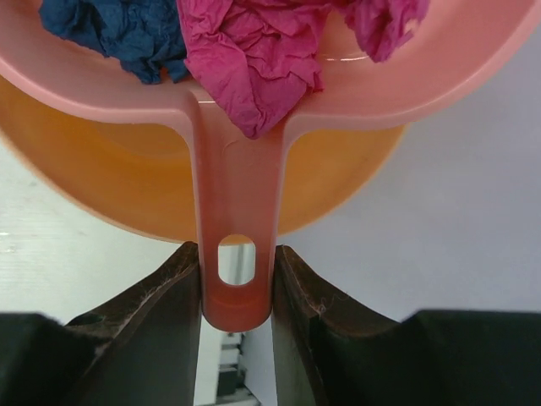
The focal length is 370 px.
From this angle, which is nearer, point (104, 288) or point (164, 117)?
point (164, 117)

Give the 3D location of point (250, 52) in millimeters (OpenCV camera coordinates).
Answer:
(-5, -37, 90)

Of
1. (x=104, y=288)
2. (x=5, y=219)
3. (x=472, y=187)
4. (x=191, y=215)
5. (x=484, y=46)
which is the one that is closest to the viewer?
(x=484, y=46)

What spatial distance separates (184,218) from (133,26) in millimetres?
104

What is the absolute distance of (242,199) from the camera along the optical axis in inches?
4.30

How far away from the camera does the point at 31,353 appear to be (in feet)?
0.099

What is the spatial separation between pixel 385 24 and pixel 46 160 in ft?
0.460

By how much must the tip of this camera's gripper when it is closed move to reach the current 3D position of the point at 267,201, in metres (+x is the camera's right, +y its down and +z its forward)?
(0.013, -0.018, -0.039)

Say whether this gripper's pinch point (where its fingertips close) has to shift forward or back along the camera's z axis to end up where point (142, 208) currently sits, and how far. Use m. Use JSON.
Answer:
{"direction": "forward", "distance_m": 0.026}

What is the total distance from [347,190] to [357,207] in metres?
0.134

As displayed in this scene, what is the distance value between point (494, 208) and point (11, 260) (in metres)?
0.423

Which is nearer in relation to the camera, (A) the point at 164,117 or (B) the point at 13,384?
(B) the point at 13,384

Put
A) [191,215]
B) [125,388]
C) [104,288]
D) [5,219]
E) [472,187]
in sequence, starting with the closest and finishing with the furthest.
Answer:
[125,388] → [191,215] → [472,187] → [5,219] → [104,288]

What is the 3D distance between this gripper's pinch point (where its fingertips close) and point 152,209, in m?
0.055

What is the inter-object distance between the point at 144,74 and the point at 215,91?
2.3cm

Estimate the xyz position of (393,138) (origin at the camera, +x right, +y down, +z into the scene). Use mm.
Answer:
(67, -36, 207)

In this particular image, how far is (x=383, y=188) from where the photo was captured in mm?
314

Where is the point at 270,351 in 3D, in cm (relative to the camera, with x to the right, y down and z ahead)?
(-0.1, 19.9, 49.3)

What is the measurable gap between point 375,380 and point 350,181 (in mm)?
180

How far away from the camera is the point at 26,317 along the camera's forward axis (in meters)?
0.032

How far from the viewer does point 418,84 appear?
0.098 meters

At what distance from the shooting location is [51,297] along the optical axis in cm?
37.6

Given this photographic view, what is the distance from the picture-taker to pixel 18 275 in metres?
0.359

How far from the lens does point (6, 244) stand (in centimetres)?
34.9

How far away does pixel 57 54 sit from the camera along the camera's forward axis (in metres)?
0.096

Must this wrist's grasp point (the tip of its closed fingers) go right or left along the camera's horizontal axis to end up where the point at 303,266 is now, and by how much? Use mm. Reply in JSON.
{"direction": "right", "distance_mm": 24}
